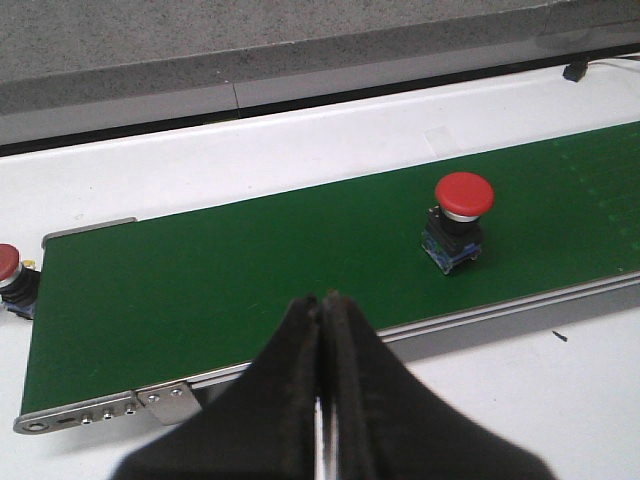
Q: what depth is the point at (434,235) at
(A) 7 inches (B) 14 inches (C) 5 inches (D) 10 inches
A: B
Q: In this photo, does the point at (282,392) lie less than 1 inch from the point the shot was taken from?
(A) Yes (B) No
A: B
Q: How far off is the point at (610,357) from the point at (434,235)?
(A) 7 inches (B) 12 inches
A: A
Q: Checking: how far is the point at (233,46) from my camera right now?
(A) 35 inches (B) 21 inches
A: B
Q: Depth estimate for the point at (610,357), please.
(A) 10 inches (B) 16 inches
A: B
Q: How far does the camera sit from the point at (93,65)?
(A) 13 inches (B) 20 inches
A: B
